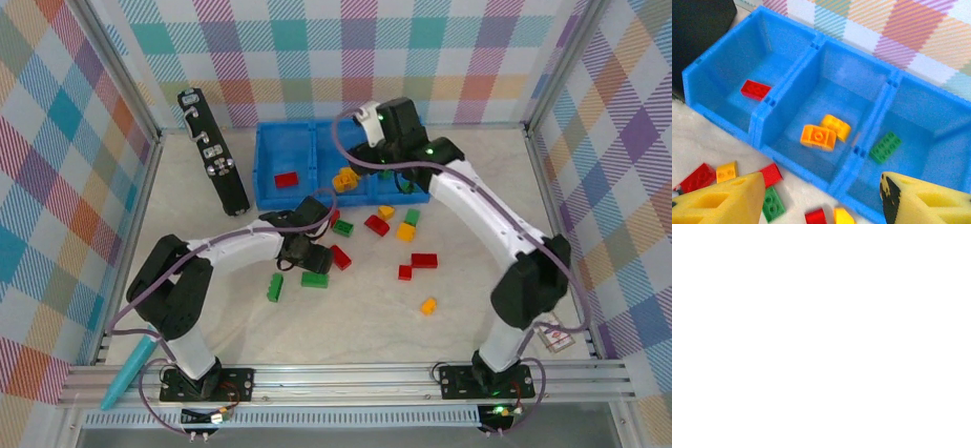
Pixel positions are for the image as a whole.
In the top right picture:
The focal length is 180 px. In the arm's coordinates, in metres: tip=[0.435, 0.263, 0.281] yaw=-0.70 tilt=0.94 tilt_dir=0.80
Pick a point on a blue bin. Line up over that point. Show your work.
Blue bin: at (761, 126)
Spot straight below the gripper: (807, 200)
Offset right in the image ≈ -0.074 m
Offset up in the image ≈ 0.097 m
Image right, in the arm's axes = (cos(yaw), sin(yaw)) = (cos(-0.70), sin(-0.70)) = (0.765, -0.644)
Image up, in the arm's axes = (-sin(yaw), cos(yaw)) = (0.644, 0.765)
Move = offset right * image right + offset up * image up = -0.074 * (0.765, -0.644) + 0.097 * (0.644, 0.765) = (0.006, 0.122) m
Target = tip + move = (0.435, 0.263) + (0.006, 0.122) = (0.441, 0.385) m
Length of the move = sqrt(0.006^2 + 0.122^2) = 0.122 m
Lined up before the move (within 0.02 m)? 0.122 >= 0.02, so no
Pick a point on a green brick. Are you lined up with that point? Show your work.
Green brick: at (885, 147)
Spot straight below the gripper: (807, 200)
Offset right in the image ≈ 0.149 m
Offset up in the image ≈ 0.094 m
Image right, in the arm's axes = (cos(yaw), sin(yaw)) = (cos(-0.70), sin(-0.70)) = (0.765, -0.644)
Image up, in the arm's axes = (-sin(yaw), cos(yaw)) = (0.644, 0.765)
Move = offset right * image right + offset up * image up = 0.149 * (0.765, -0.644) + 0.094 * (0.644, 0.765) = (0.175, -0.024) m
Target = tip + move = (0.435, 0.263) + (0.175, -0.024) = (0.610, 0.239) m
Length of the move = sqrt(0.175^2 + (-0.024)^2) = 0.177 m
Lined up (within 0.02 m)? 0.177 >= 0.02, so no
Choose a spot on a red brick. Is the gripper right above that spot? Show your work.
Red brick: at (756, 90)
Spot straight below the gripper: (807, 200)
Offset right in the image ≈ -0.113 m
Offset up in the image ≈ 0.209 m
Image right, in the arm's axes = (cos(yaw), sin(yaw)) = (cos(-0.70), sin(-0.70)) = (0.765, -0.644)
Image up, in the arm's axes = (-sin(yaw), cos(yaw)) = (0.644, 0.765)
Move = offset right * image right + offset up * image up = -0.113 * (0.765, -0.644) + 0.209 * (0.644, 0.765) = (0.048, 0.233) m
Target = tip + move = (0.435, 0.263) + (0.048, 0.233) = (0.483, 0.496) m
Length of the move = sqrt(0.048^2 + 0.233^2) = 0.238 m
Lined up (within 0.02 m)? 0.238 >= 0.02, so no
